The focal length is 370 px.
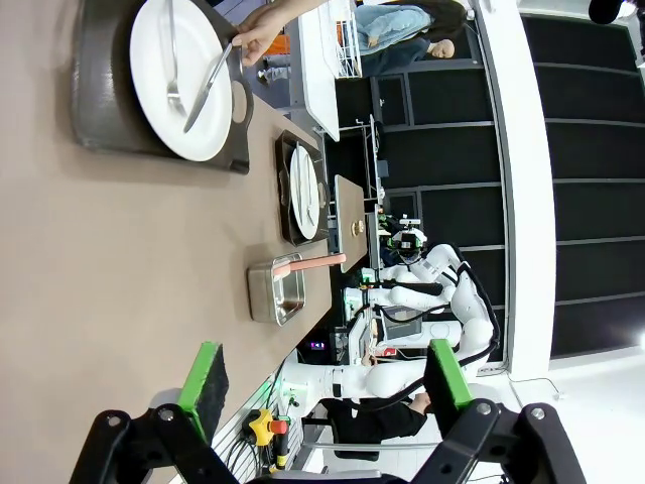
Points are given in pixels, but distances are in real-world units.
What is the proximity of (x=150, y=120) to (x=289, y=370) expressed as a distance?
97.2 centimetres

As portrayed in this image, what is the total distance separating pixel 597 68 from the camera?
10.398 feet

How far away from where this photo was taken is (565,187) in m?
3.598

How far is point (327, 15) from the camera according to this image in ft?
4.828

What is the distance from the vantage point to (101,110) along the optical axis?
0.320 m

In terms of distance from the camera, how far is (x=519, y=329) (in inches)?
155.94

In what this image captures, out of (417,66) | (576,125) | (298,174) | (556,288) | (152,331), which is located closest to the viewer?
(152,331)

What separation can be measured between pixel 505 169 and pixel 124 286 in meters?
4.379

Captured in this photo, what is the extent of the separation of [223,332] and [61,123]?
389 mm

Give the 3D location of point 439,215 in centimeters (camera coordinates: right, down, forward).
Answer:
(146.1, -40.3, 437.8)

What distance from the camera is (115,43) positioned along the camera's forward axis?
32.7 centimetres

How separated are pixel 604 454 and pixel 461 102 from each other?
4.181 m

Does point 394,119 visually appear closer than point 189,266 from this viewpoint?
No

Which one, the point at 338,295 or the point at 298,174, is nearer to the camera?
the point at 298,174

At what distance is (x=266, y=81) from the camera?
2873 mm

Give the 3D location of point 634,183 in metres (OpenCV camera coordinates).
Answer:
(3.871, -0.802, 3.296)

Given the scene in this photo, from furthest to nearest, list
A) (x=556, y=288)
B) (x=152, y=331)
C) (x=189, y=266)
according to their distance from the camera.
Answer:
(x=556, y=288) > (x=189, y=266) > (x=152, y=331)

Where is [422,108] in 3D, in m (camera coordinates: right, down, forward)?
(1.255, -1.737, 4.232)

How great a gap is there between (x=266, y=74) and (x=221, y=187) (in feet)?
8.611

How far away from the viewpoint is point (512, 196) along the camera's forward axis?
381.1cm

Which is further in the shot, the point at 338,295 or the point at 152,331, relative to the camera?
the point at 338,295

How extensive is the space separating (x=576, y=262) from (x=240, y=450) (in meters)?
4.391

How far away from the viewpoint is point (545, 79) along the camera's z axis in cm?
342.1
